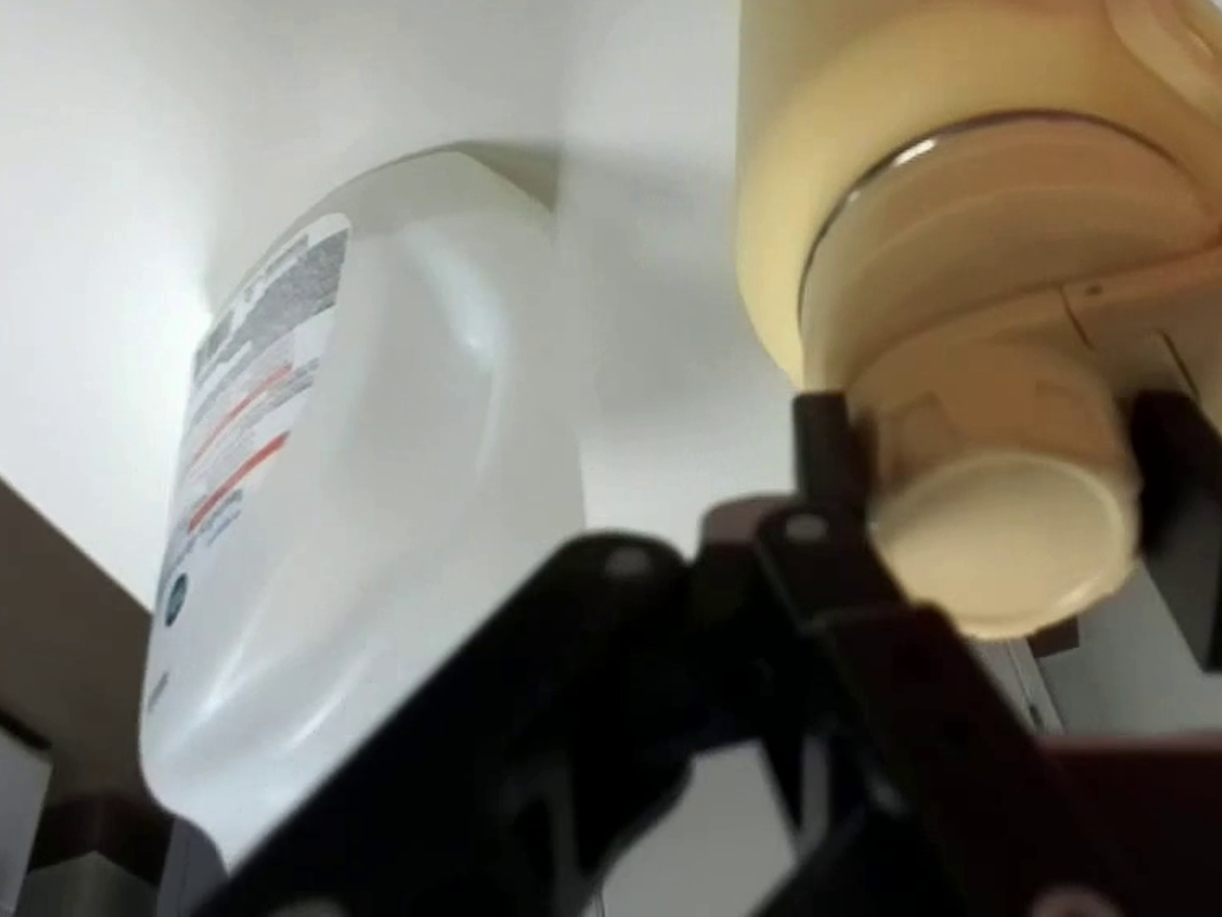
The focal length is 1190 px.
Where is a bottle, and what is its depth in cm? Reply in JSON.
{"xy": [375, 508], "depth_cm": 35.7}
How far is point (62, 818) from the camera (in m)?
2.26
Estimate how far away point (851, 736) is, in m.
0.09
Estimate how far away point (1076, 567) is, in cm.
15.8
